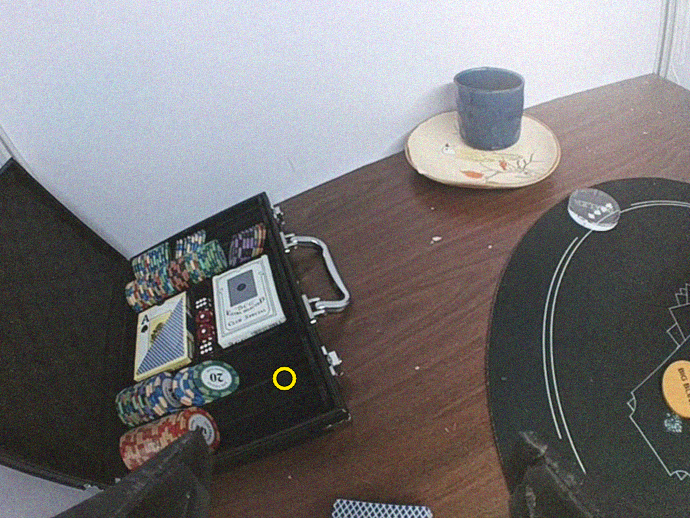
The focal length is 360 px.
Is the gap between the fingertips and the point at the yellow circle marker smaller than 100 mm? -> No.
